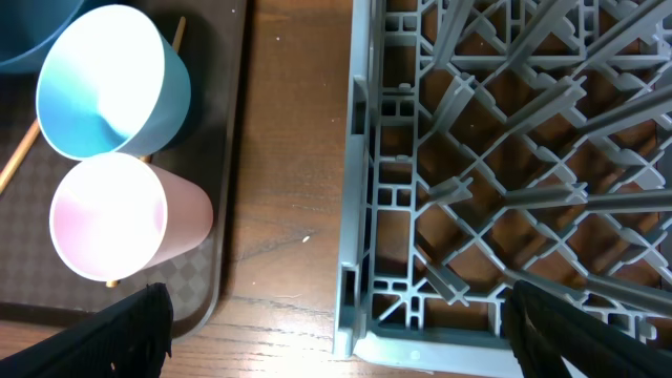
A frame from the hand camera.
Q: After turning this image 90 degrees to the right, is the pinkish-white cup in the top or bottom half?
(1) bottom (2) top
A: (2) top
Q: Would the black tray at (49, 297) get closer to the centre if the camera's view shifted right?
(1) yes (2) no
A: (2) no
